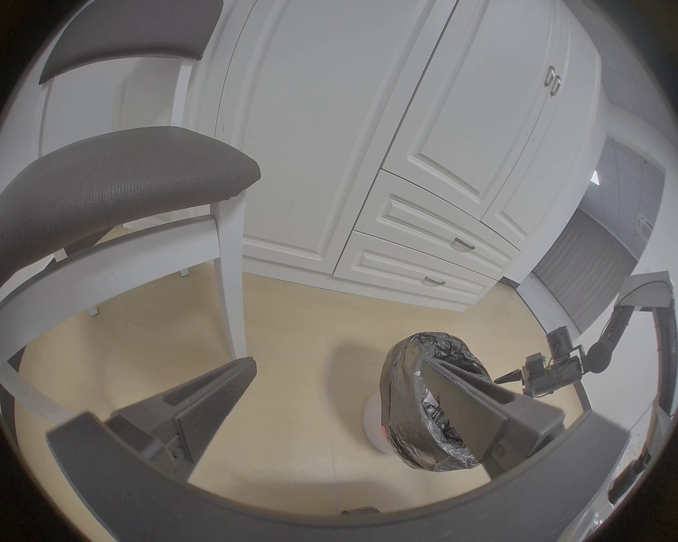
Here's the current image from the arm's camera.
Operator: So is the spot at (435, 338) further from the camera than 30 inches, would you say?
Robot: Nope
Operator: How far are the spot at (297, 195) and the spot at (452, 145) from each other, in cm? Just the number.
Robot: 42.1
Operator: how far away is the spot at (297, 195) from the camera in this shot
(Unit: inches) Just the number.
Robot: 17.1
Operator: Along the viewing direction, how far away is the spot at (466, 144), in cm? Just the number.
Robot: 35.2
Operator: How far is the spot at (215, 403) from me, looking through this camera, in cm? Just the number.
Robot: 5.4
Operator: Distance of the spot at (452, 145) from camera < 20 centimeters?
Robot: Nope
